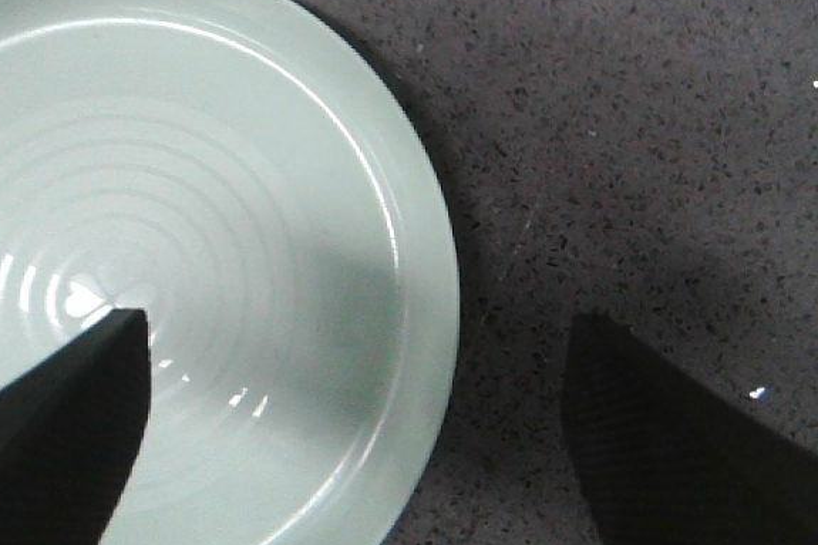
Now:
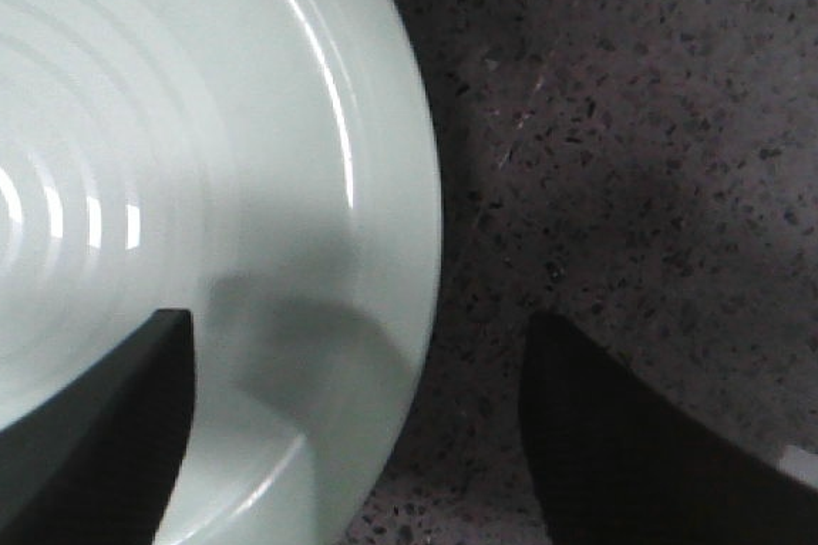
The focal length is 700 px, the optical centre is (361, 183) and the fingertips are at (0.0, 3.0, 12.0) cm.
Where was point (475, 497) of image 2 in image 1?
[479, 538]
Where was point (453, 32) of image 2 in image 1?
[469, 187]
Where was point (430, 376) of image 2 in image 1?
[448, 435]
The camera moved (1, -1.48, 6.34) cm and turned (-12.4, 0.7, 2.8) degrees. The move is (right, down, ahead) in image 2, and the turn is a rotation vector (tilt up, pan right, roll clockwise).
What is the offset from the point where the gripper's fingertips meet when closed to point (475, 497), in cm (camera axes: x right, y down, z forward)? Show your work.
Same point in image 1: (479, 538)
Lens distortion: small
Without the rotation = (479, 538) rotated by (12.4, -0.7, -2.8) degrees = (474, 358)
Disparity in y = 358 - 497 = -139 px
Pixels from centre = 358 - 183 = 175 px
Depth = (focal length * move down - pixels from centre * move ahead) / disparity = (700 * (-1.48) - 175 * 6.34) / (-139) = (-1036 - 1109.5) / (-139) = -2145.5 / (-139) = 15.4 cm
Right of the camera = (x - centre x) * depth / focal length = (475 - 361) * 15.4 / 700 = 2.5 cm
Down from the camera = (y - centre y) * depth / focal length = (497 - 183) * 15.4 / 700 = 6.9 cm
Offset = (right, down, depth) - fingertips = (2.5, 6.9, 15.4) - (0.0, 3.0, 12.0) = (2.5, 3.9, 3.4) cm
Between the fingers? no
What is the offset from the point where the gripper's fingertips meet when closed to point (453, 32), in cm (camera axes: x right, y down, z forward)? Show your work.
Same point in image 1: (469, 187)
Lens distortion: small
Without the rotation = (469, 187) rotated by (12.4, -0.7, -2.8) degrees = (459, 28)
Disparity in x = 459 - 453 = 6 px, too small to triangulate
Depth by eye ≈ 14.1 cm
Right of the camera = (x - centre x) * depth / focal length = (453 - 361) * 14.1 / 700 = 1.9 cm
Down from the camera = (y - centre y) * depth / focal length = (32 - 183) * 14.1 / 700 = -3.0 cm
Offset = (right, down, depth) - fingertips = (1.9, -3.0, 14.1) - (0.0, 3.0, 12.0) = (1.9, -6.0, 2.1) cm
Between the fingers? no
